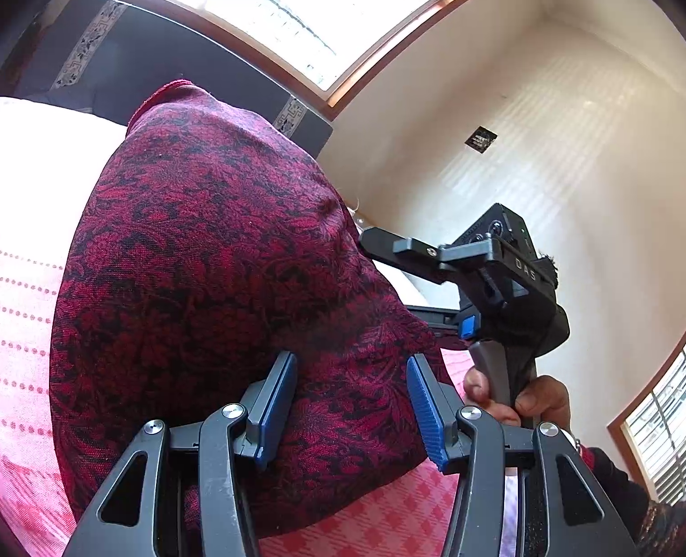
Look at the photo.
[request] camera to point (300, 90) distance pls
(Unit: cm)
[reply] 118.6 cm
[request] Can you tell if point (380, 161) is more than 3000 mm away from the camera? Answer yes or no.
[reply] no
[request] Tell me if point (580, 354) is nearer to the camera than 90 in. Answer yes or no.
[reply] yes
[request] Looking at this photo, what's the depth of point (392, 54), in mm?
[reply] 1213 mm
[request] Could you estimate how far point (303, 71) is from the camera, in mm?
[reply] 1284 mm
